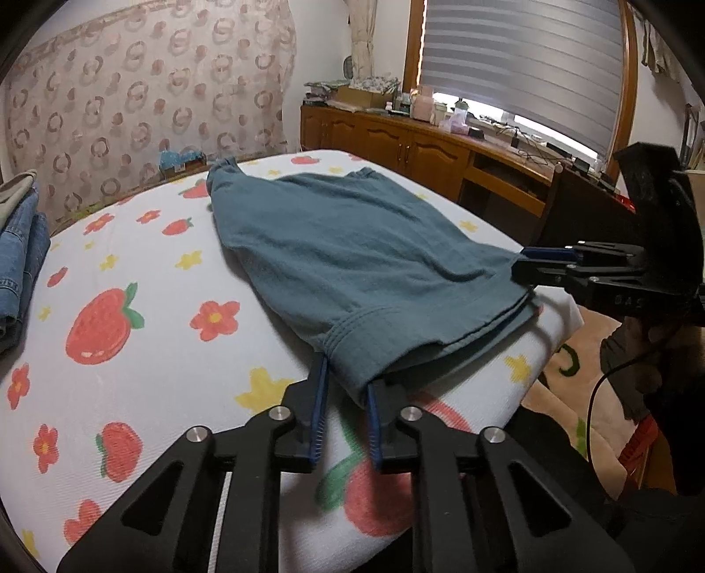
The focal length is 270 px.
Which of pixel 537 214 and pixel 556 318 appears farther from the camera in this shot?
pixel 537 214

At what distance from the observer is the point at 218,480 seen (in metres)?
0.06

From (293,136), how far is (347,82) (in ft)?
1.95

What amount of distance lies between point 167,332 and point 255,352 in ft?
0.20

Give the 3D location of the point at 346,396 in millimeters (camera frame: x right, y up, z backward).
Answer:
(1, -49, -128)

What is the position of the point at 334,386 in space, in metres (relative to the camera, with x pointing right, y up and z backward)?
(-0.005, -0.045, -0.131)

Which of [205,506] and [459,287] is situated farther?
[459,287]

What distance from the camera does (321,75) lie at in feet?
5.16

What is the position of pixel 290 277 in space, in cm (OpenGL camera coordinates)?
(-3.2, 1.1, -15.8)

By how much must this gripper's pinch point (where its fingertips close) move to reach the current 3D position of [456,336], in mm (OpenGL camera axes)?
(61, 13, -9)

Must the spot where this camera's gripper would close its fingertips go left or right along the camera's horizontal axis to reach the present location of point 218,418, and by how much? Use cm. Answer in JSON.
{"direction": "left", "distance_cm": 6.0}

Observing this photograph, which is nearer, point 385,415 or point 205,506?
point 205,506

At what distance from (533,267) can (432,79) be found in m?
1.80

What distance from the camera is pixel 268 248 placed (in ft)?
0.60

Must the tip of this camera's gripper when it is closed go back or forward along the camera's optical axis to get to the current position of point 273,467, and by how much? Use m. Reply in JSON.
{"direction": "back", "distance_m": 0.070}

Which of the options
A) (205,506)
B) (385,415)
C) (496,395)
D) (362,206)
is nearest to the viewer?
(205,506)

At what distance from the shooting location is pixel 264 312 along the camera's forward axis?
16.4 centimetres

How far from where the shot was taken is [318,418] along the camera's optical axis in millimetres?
81

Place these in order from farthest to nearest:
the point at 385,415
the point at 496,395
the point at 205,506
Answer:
the point at 496,395
the point at 385,415
the point at 205,506

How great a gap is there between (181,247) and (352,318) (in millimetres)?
178

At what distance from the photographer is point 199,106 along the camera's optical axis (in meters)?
1.27

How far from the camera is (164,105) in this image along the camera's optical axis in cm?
111.8

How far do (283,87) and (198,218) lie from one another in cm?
190.2

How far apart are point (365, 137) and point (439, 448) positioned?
5.456 ft

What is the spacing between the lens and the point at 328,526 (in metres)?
0.08

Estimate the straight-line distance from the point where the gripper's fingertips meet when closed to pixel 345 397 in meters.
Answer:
0.01

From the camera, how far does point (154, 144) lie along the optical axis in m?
1.24
